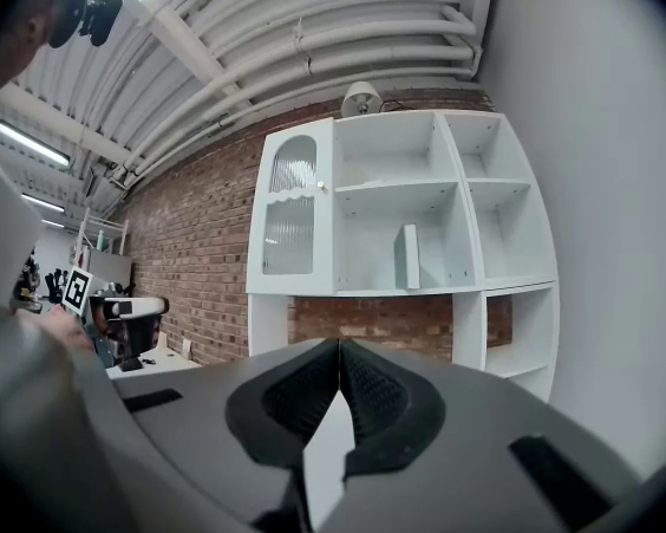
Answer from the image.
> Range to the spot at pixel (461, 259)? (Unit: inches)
18.8 inches.
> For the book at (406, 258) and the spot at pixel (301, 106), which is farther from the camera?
The spot at pixel (301, 106).
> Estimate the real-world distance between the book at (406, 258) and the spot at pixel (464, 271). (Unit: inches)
8.6 inches.
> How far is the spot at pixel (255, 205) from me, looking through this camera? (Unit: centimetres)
58.6 centimetres.
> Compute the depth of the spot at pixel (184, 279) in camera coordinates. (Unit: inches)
43.4 inches.
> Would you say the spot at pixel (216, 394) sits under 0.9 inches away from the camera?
No.
